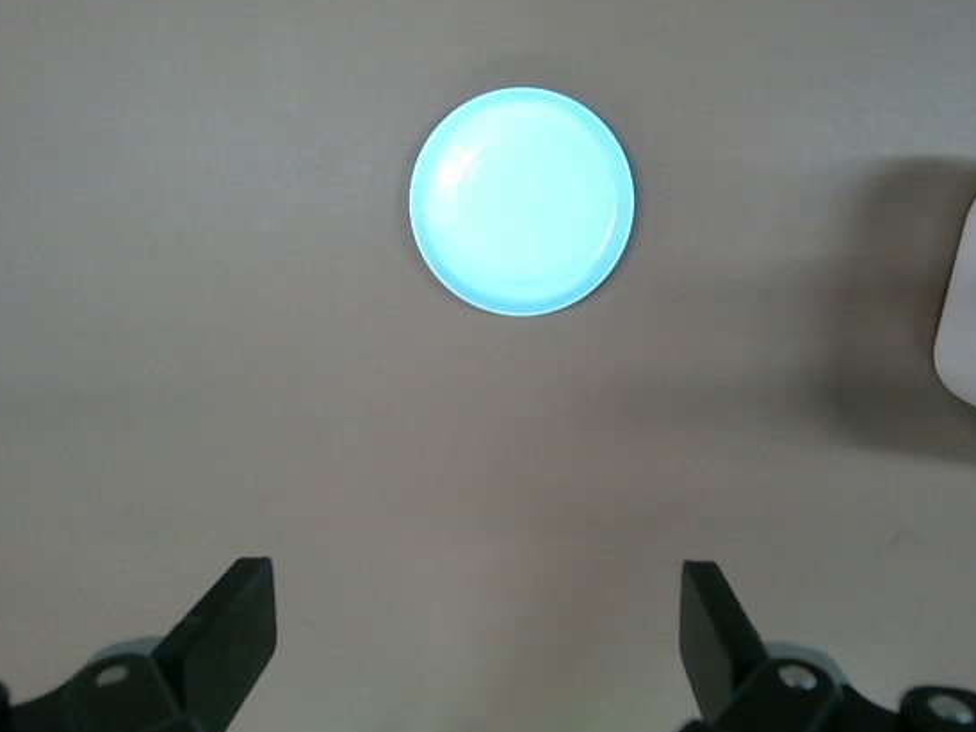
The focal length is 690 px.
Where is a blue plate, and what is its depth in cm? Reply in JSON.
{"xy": [520, 178], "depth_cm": 57.3}
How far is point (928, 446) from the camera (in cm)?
61.4
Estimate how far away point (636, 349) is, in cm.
60.5
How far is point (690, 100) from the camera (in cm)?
56.6
